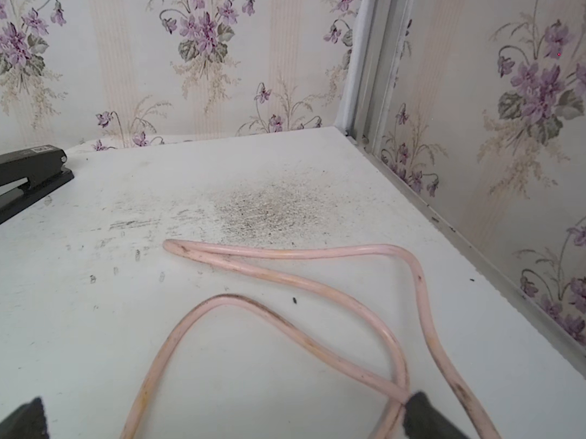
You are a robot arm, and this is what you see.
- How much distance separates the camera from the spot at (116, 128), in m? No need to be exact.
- Its depth is about 0.45 m.
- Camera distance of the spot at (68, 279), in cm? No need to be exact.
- The camera is 26 cm from the spot at (68, 279).
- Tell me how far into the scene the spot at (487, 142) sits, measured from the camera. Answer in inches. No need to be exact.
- Close to 16 in.
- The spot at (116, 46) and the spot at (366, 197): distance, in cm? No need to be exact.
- Somewhere around 33 cm.
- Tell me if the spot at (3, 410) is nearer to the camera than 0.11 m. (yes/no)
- no
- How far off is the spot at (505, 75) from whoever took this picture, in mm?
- The camera is 373 mm from the spot at (505, 75).
